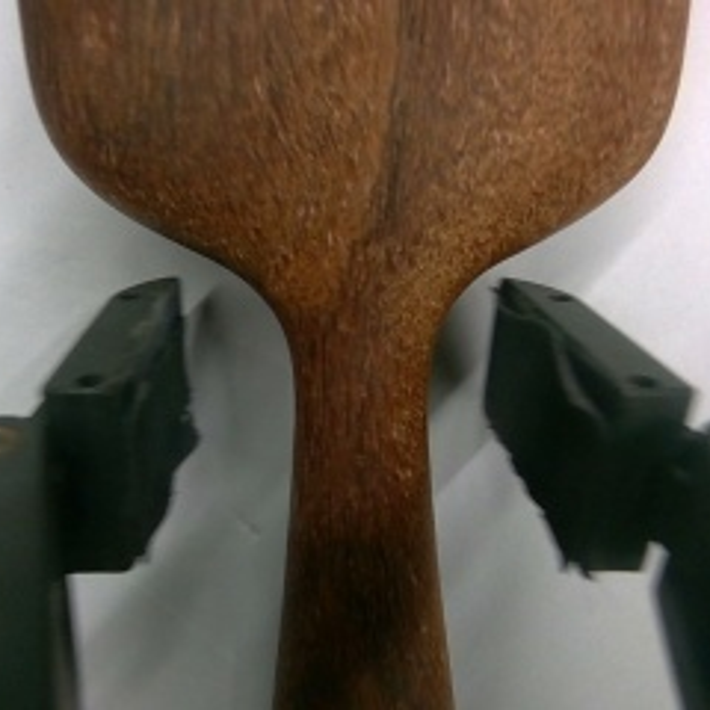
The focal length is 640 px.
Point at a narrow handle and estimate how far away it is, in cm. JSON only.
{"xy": [362, 655], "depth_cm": 7.3}
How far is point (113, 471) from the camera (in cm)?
6.9
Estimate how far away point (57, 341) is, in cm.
11.0
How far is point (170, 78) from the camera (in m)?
0.068
